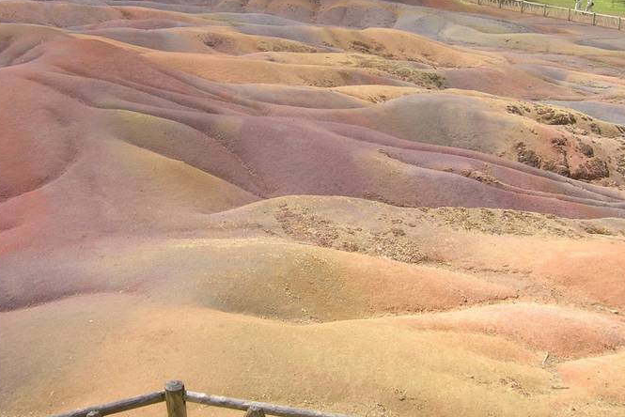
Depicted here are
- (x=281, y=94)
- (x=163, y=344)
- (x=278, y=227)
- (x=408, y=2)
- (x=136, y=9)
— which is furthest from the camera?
(x=408, y=2)

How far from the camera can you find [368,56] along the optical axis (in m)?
36.0

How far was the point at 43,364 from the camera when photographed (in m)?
10.7

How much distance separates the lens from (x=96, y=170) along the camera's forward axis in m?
17.7

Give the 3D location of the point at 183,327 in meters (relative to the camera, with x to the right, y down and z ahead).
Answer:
(-1.61, 1.49, 10.96)

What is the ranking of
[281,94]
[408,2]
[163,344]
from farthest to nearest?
[408,2], [281,94], [163,344]

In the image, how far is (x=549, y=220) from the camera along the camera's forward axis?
62.5 feet

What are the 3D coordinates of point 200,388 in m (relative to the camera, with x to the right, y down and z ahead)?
(-1.23, 1.97, 9.62)

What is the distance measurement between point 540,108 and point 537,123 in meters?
2.07

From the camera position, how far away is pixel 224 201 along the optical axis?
59.6ft

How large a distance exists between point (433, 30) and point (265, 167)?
28808mm

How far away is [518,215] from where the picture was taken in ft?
62.7

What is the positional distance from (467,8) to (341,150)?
35.0m

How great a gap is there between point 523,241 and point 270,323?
7.28m

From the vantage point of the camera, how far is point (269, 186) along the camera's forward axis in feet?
65.3

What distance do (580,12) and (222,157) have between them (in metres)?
36.4

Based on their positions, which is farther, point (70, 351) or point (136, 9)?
point (136, 9)

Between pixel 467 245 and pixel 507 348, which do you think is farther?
pixel 467 245

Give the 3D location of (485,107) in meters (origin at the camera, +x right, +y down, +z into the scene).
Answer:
(5.11, -2.99, 25.62)

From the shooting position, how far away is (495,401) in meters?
9.94

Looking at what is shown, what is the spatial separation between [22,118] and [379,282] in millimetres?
9889

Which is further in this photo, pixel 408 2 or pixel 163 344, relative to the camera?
pixel 408 2

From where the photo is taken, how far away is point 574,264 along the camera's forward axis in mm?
15352
